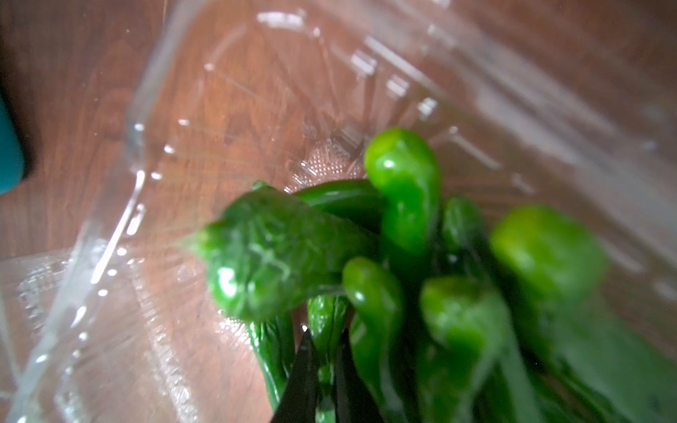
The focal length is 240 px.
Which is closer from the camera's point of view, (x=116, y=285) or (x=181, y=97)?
(x=181, y=97)

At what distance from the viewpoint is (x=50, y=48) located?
0.340ft

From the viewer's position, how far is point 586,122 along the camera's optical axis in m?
0.074

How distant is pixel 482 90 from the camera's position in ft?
0.254

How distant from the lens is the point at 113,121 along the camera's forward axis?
0.104 metres

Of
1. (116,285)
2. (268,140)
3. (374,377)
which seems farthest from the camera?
(116,285)

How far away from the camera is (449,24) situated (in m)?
0.076

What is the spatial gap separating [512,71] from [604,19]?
2.4 centimetres

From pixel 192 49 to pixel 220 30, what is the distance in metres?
0.014

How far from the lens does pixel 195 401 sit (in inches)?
4.89

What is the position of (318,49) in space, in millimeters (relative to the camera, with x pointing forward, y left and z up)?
(84, 7, 53)

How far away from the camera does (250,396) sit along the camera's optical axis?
0.382ft

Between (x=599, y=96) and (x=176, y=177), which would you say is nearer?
(x=599, y=96)

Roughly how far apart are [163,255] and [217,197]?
42mm

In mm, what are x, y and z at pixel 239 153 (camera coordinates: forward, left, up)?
(96, 40, 22)

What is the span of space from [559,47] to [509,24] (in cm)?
1.6

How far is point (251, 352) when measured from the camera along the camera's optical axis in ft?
0.367

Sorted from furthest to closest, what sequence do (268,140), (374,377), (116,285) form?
(116,285)
(268,140)
(374,377)

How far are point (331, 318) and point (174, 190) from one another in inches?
3.40

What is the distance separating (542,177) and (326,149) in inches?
2.82

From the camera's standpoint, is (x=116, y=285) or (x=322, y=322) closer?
(x=322, y=322)

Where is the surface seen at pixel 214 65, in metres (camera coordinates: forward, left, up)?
(0.091, 0.049, 0.053)

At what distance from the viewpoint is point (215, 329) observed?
0.114 meters
